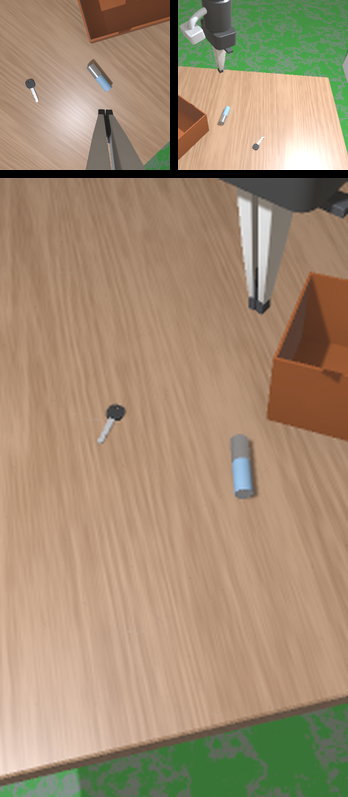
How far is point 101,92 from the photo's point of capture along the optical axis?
1.178ft

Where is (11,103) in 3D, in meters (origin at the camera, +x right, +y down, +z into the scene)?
(-0.164, 0.042, 0.382)

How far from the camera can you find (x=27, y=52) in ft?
1.157

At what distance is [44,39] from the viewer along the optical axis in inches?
13.53

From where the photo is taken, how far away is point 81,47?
34.1cm

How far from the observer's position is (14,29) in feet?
1.130

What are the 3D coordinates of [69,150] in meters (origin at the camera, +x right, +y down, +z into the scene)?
(-0.036, 0.158, 0.398)

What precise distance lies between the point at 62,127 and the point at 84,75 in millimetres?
135

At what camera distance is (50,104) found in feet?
1.230

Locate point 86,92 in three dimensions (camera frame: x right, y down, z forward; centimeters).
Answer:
(0.4, 1.7, 36.2)

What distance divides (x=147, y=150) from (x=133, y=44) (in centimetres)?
25.4

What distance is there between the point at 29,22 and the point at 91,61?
146mm

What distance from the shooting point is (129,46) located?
0.332 m

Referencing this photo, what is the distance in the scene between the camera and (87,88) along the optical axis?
0.359m

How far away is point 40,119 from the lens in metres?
0.385
